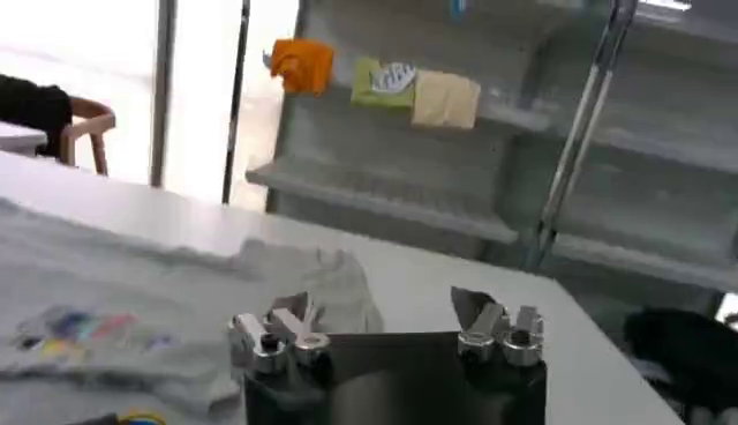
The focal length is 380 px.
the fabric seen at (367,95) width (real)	12 cm
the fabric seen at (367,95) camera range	111 cm
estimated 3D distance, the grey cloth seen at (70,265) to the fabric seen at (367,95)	88 cm
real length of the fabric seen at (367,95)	18 cm
